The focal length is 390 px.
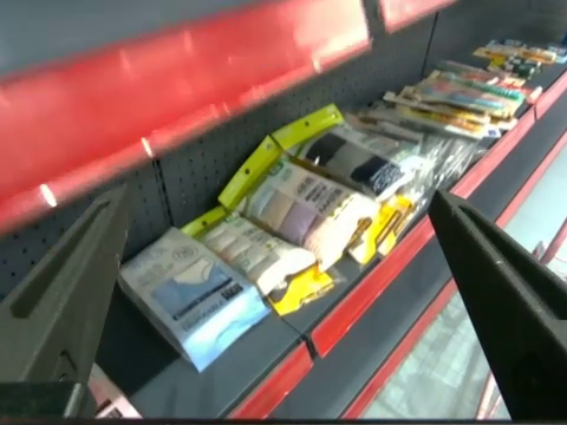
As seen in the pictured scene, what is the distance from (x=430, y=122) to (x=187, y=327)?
70.1cm

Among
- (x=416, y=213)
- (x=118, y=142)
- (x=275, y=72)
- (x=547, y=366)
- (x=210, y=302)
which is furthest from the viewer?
(x=416, y=213)

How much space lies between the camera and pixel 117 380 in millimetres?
452

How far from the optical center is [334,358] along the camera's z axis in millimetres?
879

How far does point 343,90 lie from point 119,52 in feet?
2.478

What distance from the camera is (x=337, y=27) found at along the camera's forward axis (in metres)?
0.222

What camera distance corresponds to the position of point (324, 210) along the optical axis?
597 mm

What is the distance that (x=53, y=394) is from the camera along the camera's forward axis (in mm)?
61

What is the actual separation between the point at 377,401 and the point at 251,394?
585 mm

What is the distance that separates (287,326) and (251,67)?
0.411 meters

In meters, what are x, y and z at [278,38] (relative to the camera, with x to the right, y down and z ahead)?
(-0.003, -0.087, 0.195)

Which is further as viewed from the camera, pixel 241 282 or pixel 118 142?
pixel 241 282

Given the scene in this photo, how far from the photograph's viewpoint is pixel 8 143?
4.80 inches

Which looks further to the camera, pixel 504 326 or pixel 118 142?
pixel 118 142

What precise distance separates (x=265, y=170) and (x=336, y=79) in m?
0.271

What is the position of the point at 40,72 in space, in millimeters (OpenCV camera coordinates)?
(-83, -48, 126)

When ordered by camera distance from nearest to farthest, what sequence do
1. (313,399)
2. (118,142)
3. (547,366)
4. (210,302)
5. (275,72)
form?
(547,366), (118,142), (275,72), (210,302), (313,399)

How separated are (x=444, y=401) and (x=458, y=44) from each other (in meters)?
1.001

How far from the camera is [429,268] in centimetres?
109.2

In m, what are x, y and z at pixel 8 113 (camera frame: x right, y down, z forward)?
(-0.090, -0.032, 0.121)

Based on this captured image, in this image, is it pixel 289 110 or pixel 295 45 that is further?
pixel 289 110

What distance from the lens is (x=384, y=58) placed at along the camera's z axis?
0.926m

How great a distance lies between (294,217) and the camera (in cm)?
61.3
